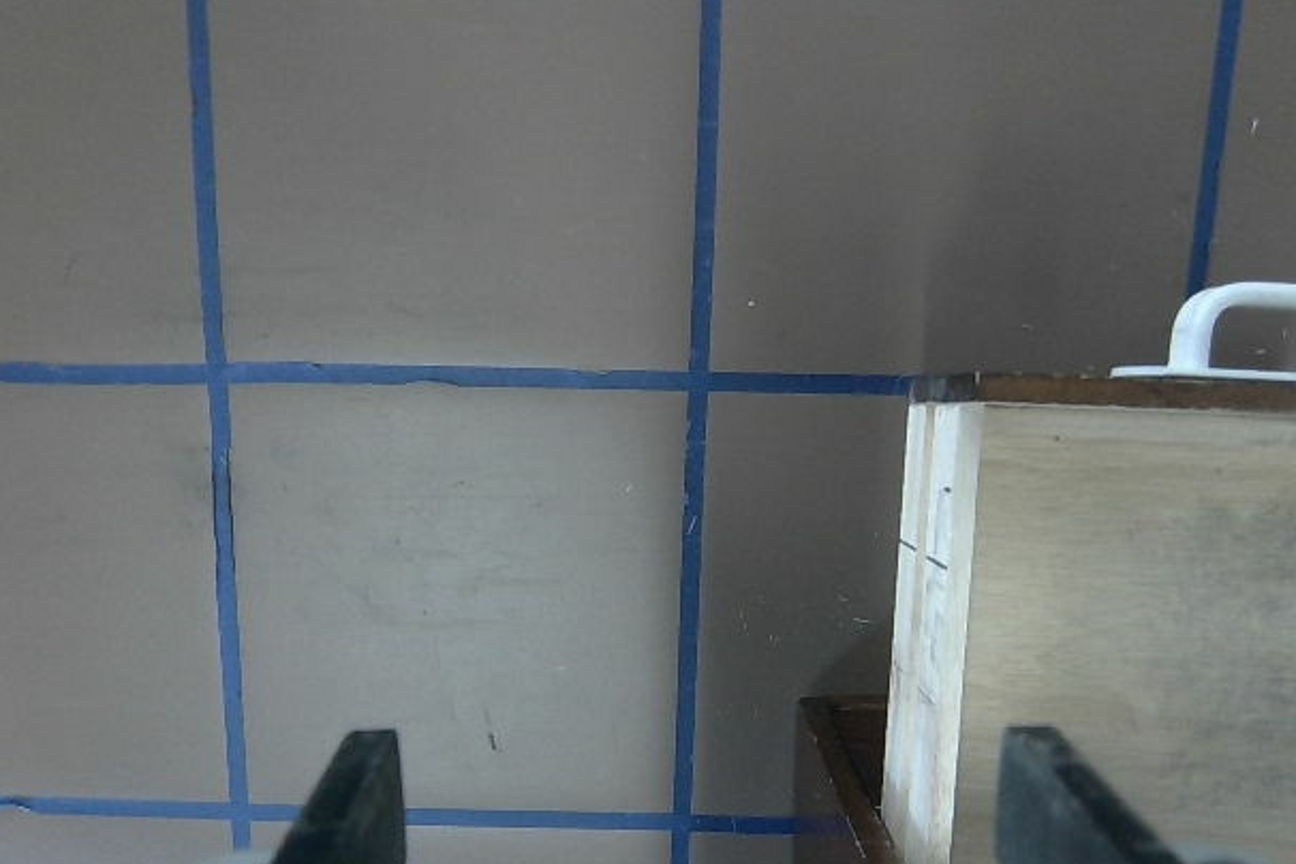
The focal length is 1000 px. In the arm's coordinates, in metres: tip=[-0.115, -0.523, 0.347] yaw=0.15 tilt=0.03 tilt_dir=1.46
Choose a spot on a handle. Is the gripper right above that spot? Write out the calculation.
Handle: at (1194, 328)
Where the gripper would land: (662, 453)
Gap right in the picture: about 0.218 m
Gap up in the picture: about 0.058 m
Picture right, in the arm's axes = (cos(yaw), sin(yaw)) = (cos(0.15), sin(0.15)) = (0.989, 0.149)
Picture up, in the arm's axes = (-sin(yaw), cos(yaw)) = (-0.149, 0.989)
Move = gap right * picture right + gap up * picture up = 0.218 * (0.989, 0.149) + 0.058 * (-0.149, 0.989) = (0.207, 0.090) m
Target = tip + move = (-0.115, -0.523) + (0.207, 0.090) = (0.092, -0.433) m
Distance to move = sqrt(0.207^2 + 0.090^2) = 0.226 m
Lined up (within 0.02 m)? 0.226 >= 0.02, so no
